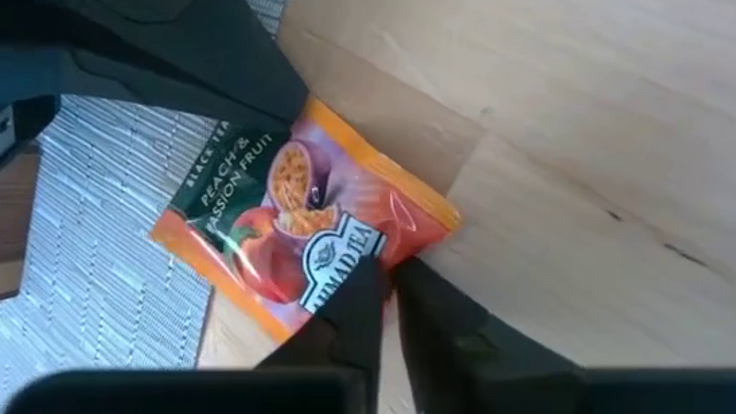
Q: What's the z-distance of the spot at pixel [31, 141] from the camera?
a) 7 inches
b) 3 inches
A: a)
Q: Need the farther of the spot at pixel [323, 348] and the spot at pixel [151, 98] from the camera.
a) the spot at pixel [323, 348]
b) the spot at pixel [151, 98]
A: b)
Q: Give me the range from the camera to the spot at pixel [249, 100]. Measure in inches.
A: 4 inches.
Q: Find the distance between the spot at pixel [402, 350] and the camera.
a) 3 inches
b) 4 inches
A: b)
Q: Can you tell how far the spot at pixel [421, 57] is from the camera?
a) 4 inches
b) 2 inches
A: a)
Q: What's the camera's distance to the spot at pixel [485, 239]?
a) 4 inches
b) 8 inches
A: a)
